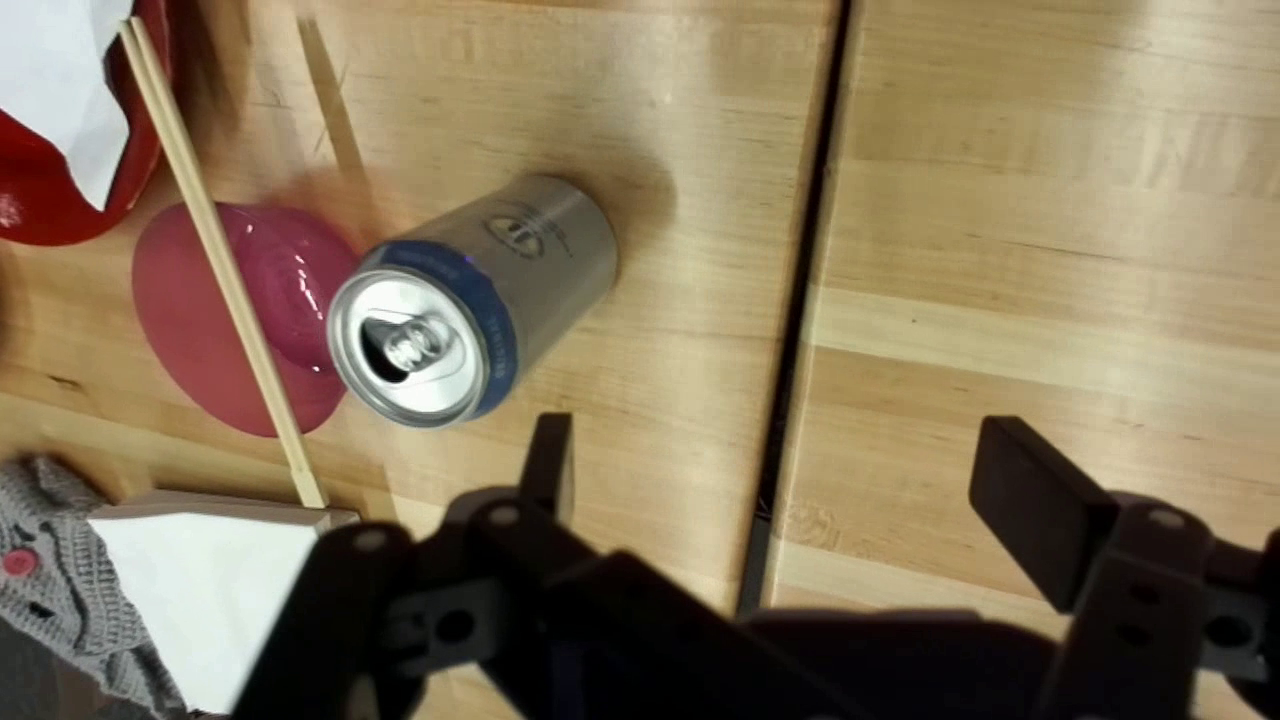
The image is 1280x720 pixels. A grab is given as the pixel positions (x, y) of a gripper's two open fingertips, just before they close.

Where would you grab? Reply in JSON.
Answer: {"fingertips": [[383, 207], [531, 412]]}

